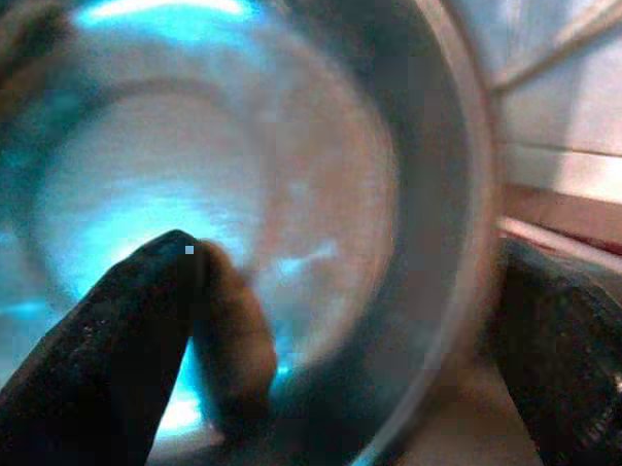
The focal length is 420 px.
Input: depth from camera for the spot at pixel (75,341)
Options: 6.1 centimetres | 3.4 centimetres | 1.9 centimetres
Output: 6.1 centimetres
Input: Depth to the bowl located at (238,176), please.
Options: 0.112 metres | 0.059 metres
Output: 0.112 metres
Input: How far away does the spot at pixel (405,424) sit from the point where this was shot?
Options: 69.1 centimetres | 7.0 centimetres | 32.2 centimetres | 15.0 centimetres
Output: 7.0 centimetres
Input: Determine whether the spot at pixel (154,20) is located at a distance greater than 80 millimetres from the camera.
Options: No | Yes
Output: Yes
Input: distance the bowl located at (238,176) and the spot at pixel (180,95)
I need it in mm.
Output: 30 millimetres.
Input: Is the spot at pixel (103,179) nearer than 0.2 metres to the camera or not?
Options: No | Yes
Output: Yes
